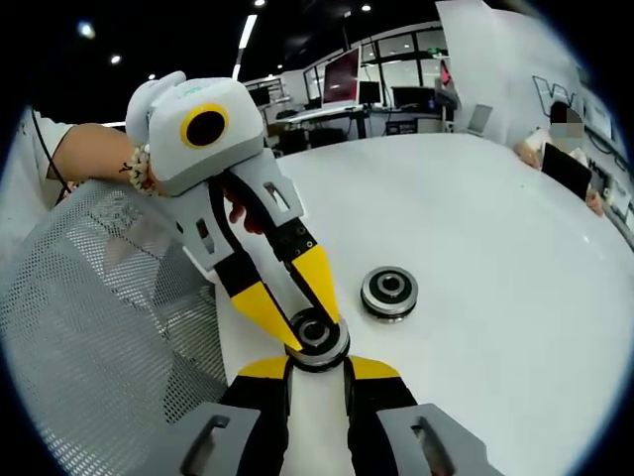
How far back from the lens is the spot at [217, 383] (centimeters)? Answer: 13 cm.
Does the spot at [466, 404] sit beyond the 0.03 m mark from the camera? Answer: Yes.
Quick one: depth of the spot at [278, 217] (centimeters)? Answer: 13 cm.
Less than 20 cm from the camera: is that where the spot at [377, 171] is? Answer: No.
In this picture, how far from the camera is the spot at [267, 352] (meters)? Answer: 0.14 m.
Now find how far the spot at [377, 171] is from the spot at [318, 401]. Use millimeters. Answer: 380 mm.
